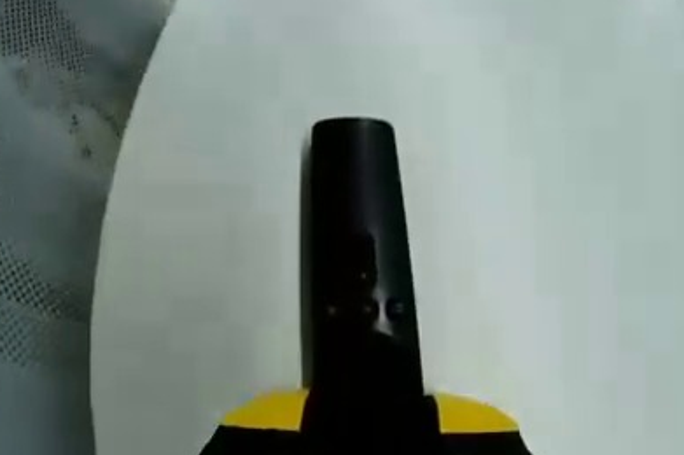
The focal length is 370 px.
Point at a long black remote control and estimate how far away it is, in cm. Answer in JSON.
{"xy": [368, 380], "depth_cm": 10.8}
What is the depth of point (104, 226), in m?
0.150
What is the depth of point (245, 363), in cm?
12.9
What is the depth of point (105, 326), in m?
0.130
